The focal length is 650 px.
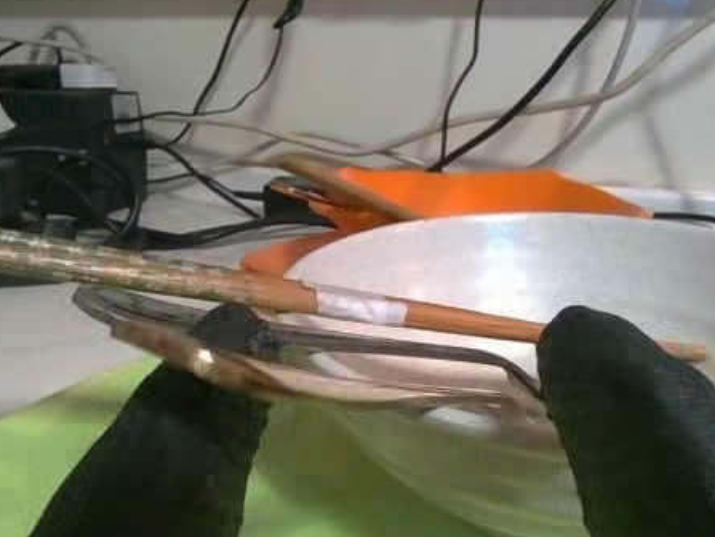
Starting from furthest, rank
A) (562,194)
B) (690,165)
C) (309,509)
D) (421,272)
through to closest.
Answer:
(690,165) > (562,194) > (421,272) > (309,509)

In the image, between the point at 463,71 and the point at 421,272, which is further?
the point at 463,71

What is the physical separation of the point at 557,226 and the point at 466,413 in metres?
0.147

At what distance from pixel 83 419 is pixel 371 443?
121 millimetres

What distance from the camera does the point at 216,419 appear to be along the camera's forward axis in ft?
0.249

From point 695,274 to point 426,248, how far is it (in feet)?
0.314

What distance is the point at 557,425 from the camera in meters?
0.094

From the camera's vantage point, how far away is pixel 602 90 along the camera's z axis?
0.507 meters

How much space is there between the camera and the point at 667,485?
0.062 meters

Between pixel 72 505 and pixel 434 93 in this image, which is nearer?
pixel 72 505

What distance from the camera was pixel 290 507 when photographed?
0.598 ft

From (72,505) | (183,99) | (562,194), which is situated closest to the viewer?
(72,505)

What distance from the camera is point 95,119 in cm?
58.7

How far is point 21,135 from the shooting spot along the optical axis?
568 millimetres

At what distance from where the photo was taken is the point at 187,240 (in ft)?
1.649

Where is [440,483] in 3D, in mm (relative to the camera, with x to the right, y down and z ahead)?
(19, 50, 148)

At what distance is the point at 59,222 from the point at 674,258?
394mm

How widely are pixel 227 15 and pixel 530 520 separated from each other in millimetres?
595

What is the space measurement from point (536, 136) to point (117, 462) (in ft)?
1.883

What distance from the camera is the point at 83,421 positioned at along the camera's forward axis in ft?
0.735

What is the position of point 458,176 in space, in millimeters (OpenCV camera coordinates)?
(73, -67, 475)

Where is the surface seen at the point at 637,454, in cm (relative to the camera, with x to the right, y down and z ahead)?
(3.0, 2.0, 6.8)

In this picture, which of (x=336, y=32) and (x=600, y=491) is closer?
(x=600, y=491)
